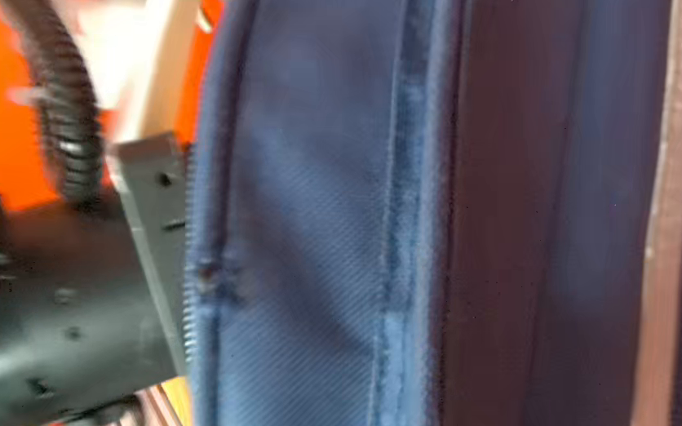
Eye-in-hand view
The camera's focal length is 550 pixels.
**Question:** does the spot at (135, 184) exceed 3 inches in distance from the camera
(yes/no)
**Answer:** yes

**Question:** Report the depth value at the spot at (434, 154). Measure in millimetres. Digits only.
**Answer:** 93

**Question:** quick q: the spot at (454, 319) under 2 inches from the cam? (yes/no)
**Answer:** no

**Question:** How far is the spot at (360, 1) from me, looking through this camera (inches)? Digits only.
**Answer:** 4.0

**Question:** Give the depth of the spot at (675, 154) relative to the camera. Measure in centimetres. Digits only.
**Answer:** 9.9

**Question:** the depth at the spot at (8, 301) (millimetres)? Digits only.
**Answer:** 156

